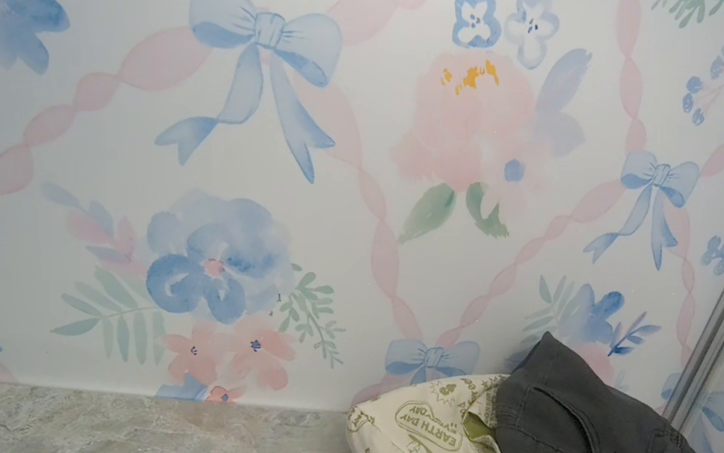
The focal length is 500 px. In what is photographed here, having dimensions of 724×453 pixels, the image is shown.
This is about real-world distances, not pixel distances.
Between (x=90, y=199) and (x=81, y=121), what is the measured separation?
0.219 feet

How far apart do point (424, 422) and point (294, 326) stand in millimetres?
196

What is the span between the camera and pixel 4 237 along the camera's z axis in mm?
503

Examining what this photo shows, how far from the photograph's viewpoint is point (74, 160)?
0.507m

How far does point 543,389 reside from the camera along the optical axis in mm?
527

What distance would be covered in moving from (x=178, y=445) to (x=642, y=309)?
0.692 m

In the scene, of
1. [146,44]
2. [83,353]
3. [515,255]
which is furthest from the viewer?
[515,255]

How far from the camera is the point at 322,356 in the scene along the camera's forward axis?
2.034 feet

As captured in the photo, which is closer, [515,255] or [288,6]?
[288,6]

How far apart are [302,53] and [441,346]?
0.378m

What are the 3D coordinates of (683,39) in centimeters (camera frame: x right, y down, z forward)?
(42.1, -22.3, 66.2)

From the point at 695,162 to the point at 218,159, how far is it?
655 mm

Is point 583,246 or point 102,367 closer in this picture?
point 102,367

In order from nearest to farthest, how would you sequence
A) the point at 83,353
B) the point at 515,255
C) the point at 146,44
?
the point at 146,44 → the point at 83,353 → the point at 515,255

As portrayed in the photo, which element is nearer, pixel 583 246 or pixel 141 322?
pixel 141 322

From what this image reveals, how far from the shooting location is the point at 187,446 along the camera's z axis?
0.478 m

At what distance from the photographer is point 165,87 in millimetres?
516

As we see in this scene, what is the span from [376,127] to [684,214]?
0.504m

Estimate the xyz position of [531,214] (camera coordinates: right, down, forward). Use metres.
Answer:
(0.229, -0.011, 0.663)

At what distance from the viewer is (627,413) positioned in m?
0.516

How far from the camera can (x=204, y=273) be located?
0.560 meters

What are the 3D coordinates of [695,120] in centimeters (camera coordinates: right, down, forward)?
(47.1, -13.6, 69.7)

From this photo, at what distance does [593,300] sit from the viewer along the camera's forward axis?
727 mm
